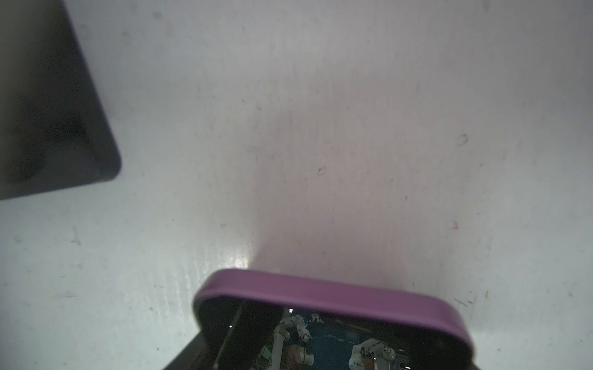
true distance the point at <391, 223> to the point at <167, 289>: 10.8 cm
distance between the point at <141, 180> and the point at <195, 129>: 3.2 cm
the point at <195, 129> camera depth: 8.1 cm
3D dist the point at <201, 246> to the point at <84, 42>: 8.3 cm
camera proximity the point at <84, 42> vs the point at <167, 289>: The point at <84, 42>
